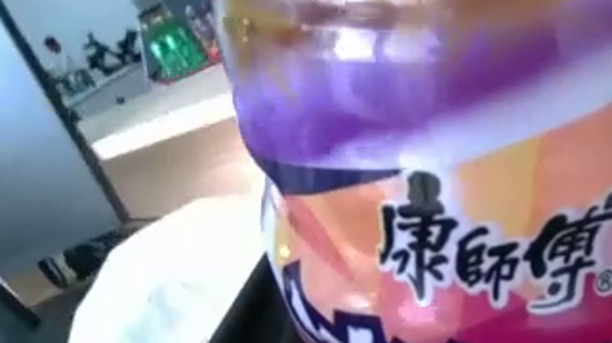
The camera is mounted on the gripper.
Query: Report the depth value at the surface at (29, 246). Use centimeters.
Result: 74.5
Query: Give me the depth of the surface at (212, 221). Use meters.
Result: 0.466
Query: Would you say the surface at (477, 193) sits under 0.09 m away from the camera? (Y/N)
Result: Y
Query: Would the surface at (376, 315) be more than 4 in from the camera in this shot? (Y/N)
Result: N
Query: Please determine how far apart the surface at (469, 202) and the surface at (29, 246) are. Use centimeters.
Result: 75.9
